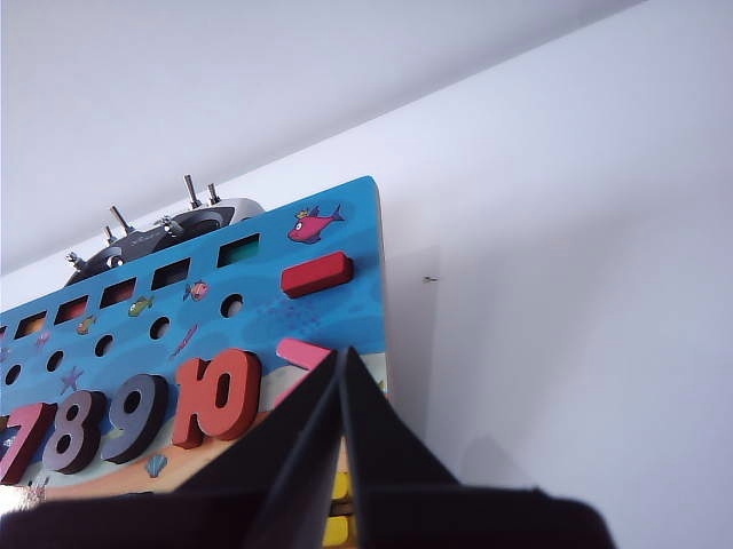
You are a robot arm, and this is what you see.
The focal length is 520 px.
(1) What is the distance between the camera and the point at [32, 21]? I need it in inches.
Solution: 19.6
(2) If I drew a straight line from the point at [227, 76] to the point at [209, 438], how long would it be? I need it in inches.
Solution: 16.7
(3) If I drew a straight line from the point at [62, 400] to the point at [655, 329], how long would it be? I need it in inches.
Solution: 11.0
